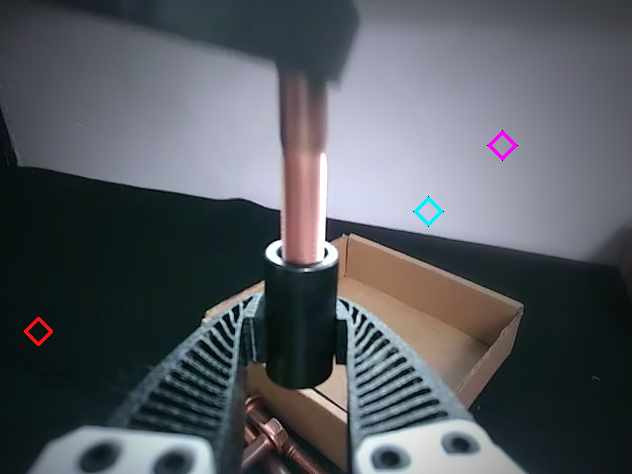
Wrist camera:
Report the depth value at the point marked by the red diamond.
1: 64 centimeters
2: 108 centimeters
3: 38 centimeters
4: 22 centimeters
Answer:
3
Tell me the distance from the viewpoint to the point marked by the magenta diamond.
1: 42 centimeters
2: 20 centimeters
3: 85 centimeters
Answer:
1
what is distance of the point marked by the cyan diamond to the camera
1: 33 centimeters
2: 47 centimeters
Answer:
2
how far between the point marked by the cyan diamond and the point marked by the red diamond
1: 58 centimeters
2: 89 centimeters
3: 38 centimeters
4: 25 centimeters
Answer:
3
